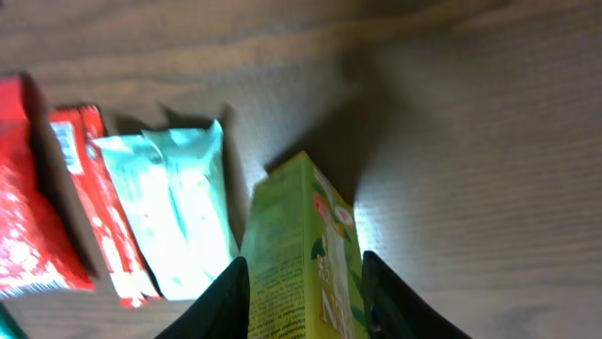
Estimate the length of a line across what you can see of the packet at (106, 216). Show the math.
Real size ≈ 15.7 cm
Edges: (71, 108), (135, 306)
Size in pixels = √((135 - 71)² + (306 - 108)²) = 208 px
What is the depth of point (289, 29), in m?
0.164
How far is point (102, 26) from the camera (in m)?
0.177
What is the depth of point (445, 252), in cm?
19.6
